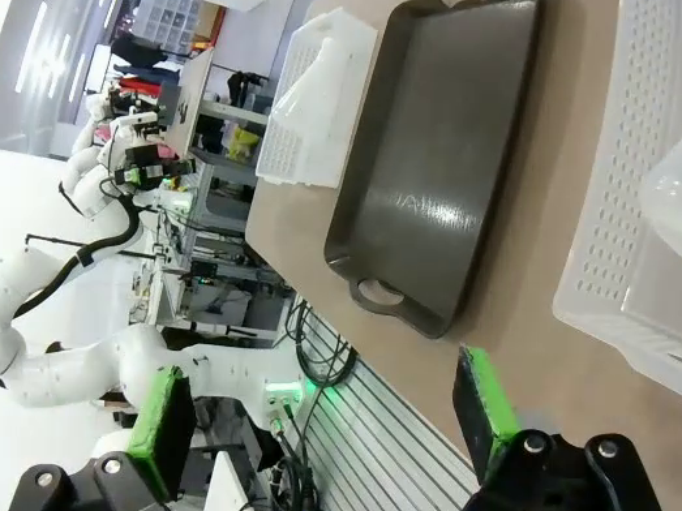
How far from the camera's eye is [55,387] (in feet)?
2.647

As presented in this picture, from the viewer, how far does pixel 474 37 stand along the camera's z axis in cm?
49.6

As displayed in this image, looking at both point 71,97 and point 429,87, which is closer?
point 429,87

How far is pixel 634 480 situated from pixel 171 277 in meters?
2.899

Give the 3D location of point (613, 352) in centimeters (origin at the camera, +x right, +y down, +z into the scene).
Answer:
(20.7, 7.2, 31.2)

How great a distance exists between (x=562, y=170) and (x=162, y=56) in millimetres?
4323

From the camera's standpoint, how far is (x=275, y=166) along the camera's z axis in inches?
34.19

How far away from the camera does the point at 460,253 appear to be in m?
0.472

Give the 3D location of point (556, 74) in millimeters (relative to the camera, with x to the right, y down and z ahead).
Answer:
(204, -169, 393)

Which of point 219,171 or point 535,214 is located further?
point 219,171

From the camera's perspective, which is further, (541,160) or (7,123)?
(7,123)

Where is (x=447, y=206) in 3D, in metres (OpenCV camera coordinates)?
(0.116, -0.053, 0.500)

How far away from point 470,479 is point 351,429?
29.1 centimetres

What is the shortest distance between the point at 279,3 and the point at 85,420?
4.361 metres

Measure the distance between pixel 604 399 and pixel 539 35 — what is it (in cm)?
34.4

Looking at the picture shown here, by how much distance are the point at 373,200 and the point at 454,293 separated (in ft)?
0.682

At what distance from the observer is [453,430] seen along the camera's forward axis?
0.439 m

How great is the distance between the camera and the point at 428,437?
683 millimetres

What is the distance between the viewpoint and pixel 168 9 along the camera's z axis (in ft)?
19.101

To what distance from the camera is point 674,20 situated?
27.3 cm

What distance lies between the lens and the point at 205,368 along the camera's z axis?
0.902 meters

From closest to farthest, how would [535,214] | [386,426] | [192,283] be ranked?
[535,214] → [386,426] → [192,283]

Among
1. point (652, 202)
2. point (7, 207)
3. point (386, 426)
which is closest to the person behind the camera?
point (652, 202)
